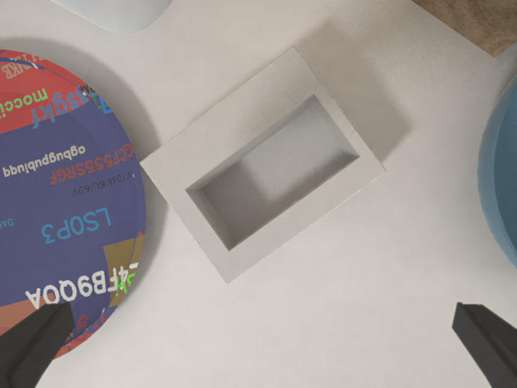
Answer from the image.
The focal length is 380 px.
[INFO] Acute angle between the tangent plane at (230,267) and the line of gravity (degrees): 90
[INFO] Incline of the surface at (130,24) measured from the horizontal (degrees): 83
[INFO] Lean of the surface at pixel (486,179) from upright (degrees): 2
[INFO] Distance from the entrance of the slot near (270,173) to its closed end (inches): 1.2
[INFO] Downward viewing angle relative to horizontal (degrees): 85
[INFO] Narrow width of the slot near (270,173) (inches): 1.4
